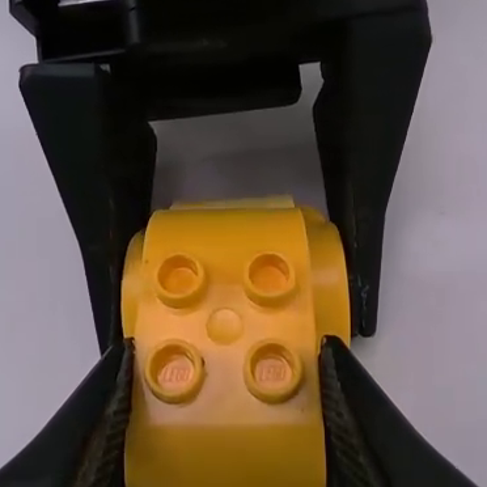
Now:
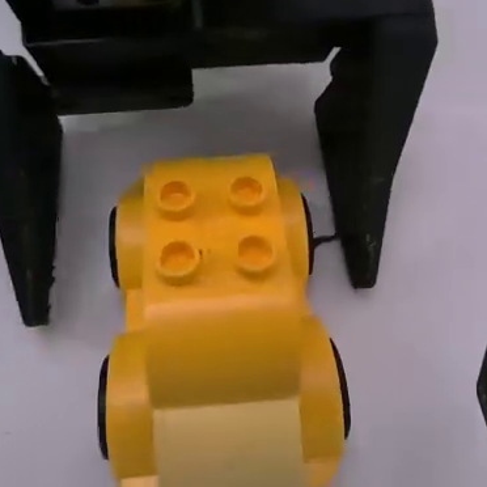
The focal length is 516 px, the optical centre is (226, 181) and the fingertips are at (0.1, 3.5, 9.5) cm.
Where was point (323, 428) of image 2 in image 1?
out of view
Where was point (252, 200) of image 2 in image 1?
[274, 290]
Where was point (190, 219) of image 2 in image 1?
[196, 306]
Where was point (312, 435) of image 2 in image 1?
out of view
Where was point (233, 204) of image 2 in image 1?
[252, 292]
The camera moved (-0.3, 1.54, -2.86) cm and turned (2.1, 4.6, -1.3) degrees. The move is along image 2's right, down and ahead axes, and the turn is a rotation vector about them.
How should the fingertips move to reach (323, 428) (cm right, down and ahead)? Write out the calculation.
In image 1: out of view, so can't triangulate
Depth by eye ≈ 10.6 cm
Right of the camera = (x - centre x) × depth / focal length = (323 - 226) × 10.6 / 516 = 2.0 cm
Down from the camera = (y - centre y) × depth / focal length = (428 - 181) × 10.6 / 516 = 5.1 cm
From the fingertips = (right, down, depth) - fingertips = (2.0, 5.1, 10.6) - (0.1, 3.5, 9.5) = (1.9, 1.6, 1.1) cm
Is that point where the fingertips would close? no
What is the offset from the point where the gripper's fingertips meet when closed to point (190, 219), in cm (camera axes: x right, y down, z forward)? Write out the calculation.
In image 1: (196, 306)
Lens distortion: small
With the camera's turn undone = (196, 306) rotated by (-2.1, -4.6, 1.3) degrees = (151, 326)
Disparity in y = 326 - 219 = 107 px
Pixels from centre = 326 - 181 = 145 px
Depth = (focal length × move down - pixels from centre × move ahead) / disparity = (516 × 1.54 - 145 × (-2.86)) / 107 = (794.64 - (-414.7)) / 107 = 1209.34 / 107 = 11.3 cm
Right of the camera = (x - centre x) × depth / focal length = (190 - 226) × 11.3 / 516 = -0.8 cm
Down from the camera = (y - centre y) × depth / focal length = (219 - 181) × 11.3 / 516 = 0.8 cm
From the fingertips = (right, down, depth) - fingertips = (-0.8, 0.8, 11.3) - (0.1, 3.5, 9.5) = (-0.9, -2.7, 1.8) cm
Is that point where the fingertips would close? no
